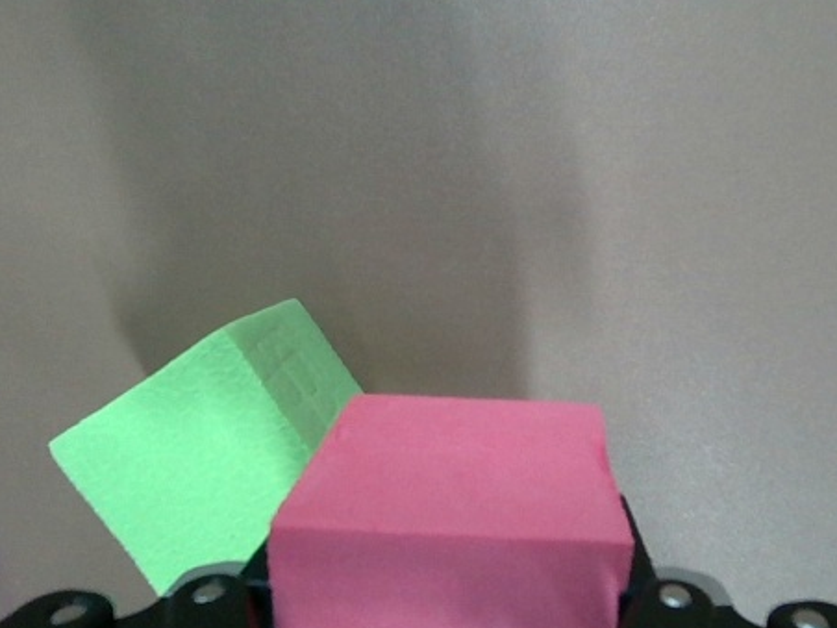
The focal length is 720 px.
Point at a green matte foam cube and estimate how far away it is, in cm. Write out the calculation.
Pixel: (208, 465)
Opposite edges: (110, 529), (344, 366)
Apparent size = √((344 − 110)² + (529 − 366)²) = 285 px
Physical size ≈ 7.7 cm
Depth = focal length × physical size ÷ apparent size = 720 × 7.7 ÷ 285 = 19.5 cm
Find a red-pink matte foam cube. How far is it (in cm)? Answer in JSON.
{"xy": [450, 558], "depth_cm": 11.4}
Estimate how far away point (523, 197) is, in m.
0.23
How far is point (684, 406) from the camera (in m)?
0.24
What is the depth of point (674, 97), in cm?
22.7
